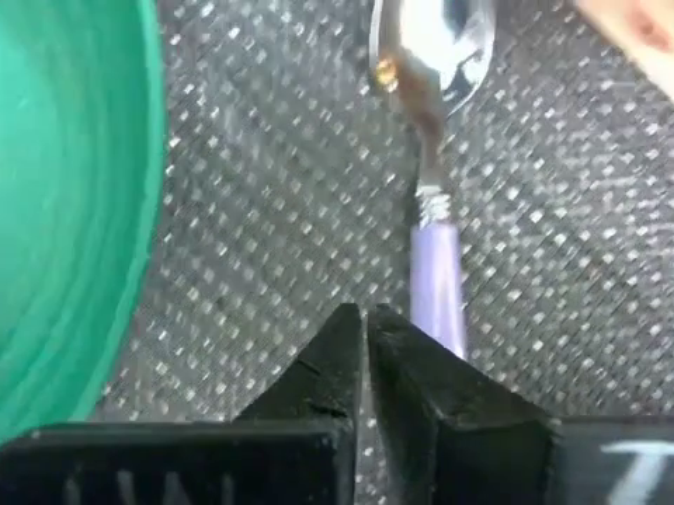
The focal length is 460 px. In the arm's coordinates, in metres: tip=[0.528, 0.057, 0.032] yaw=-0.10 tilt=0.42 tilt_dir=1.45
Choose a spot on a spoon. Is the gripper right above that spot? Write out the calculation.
Spoon: at (434, 211)
Going straight down, the gripper lands at: (365, 317)
Gap right in the picture ≈ 0.020 m
Gap up in the picture ≈ 0.031 m
Picture right, in the arm's axes = (cos(yaw), sin(yaw)) = (cos(-0.10), sin(-0.10)) = (0.995, -0.100)
Picture up, in the arm's axes = (-sin(yaw), cos(yaw)) = (0.100, 0.995)
Move = gap right * picture right + gap up * picture up = 0.020 * (0.995, -0.100) + 0.031 * (0.100, 0.995) = (0.023, 0.029) m
Goal = tip + move = (0.528, 0.057) + (0.023, 0.029) = (0.551, 0.086) m
Distance to move = sqrt(0.023^2 + 0.029^2) = 0.037 m
Lined up (within 0.02 m)? 0.037 >= 0.02, so no
